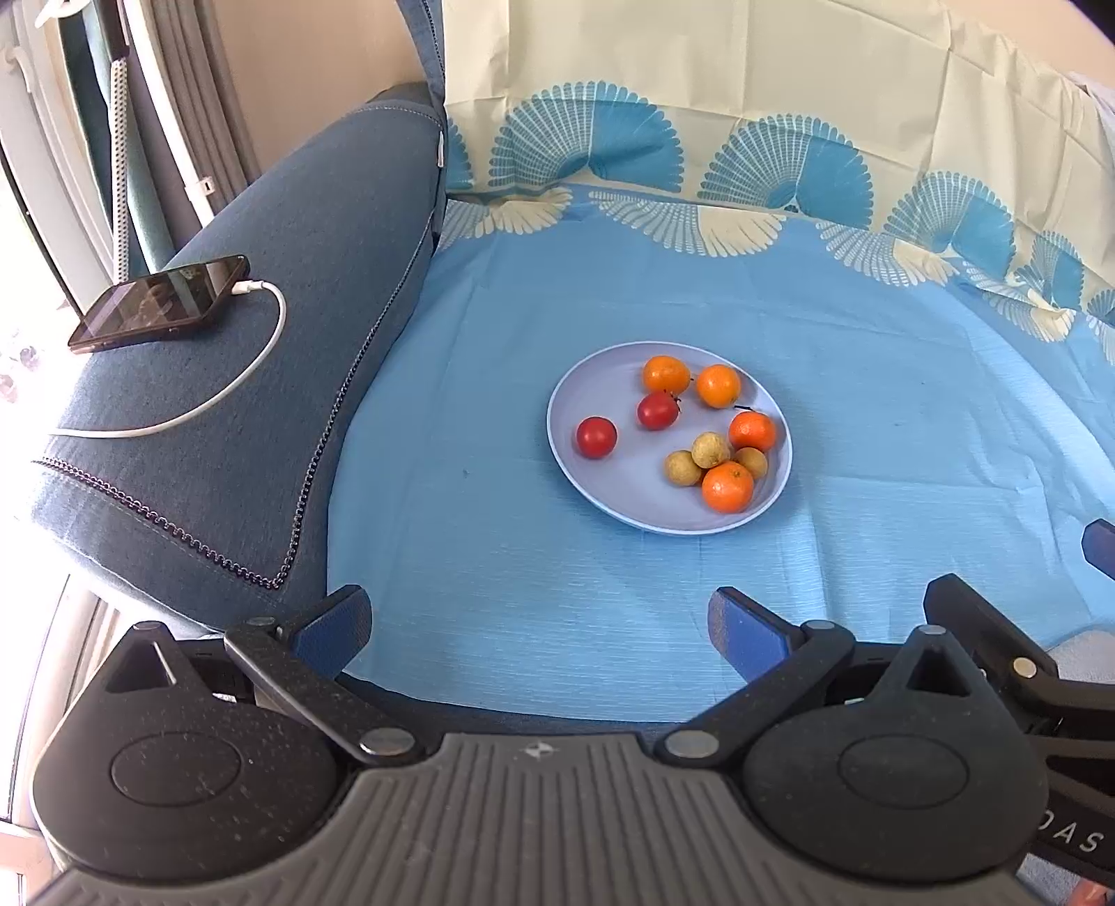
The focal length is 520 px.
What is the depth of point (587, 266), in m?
0.552
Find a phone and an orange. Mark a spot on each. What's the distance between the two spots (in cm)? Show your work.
Phone: pixel (168, 303), depth: about 27.4 cm
Orange: pixel (729, 486), depth: about 35.0 cm
Gap in the image plane: about 40.8 cm
Depth gap = 35.0 - 27.4 = 7.6 cm
Straight-line distance = sqrt(gap in the image plane^2 + depth gap^2) = sqrt(40.8^2 + 7.6^2) = 41.5 cm
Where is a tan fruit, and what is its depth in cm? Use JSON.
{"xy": [710, 448], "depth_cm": 35.8}
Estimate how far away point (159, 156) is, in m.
0.517
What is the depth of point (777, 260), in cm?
56.5
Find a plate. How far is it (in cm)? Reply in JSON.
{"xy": [628, 486], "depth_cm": 38.1}
